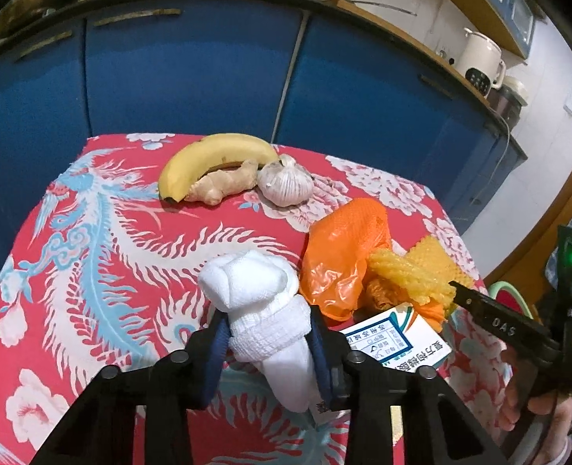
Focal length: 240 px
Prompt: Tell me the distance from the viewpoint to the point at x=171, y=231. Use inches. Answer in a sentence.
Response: From where the picture was taken, the point at x=171, y=231 is about 7.1 inches away.

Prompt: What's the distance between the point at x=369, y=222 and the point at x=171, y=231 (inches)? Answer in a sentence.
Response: The Euclidean distance from the point at x=369, y=222 to the point at x=171, y=231 measures 6.4 inches.

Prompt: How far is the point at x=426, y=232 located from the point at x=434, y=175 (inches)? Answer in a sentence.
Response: The 3D distance between the point at x=426, y=232 and the point at x=434, y=175 comes to 21.6 inches.

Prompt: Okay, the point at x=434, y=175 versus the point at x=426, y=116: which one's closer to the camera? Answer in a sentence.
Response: Of the point at x=434, y=175 and the point at x=426, y=116, the one in front from the camera's view is the point at x=426, y=116.

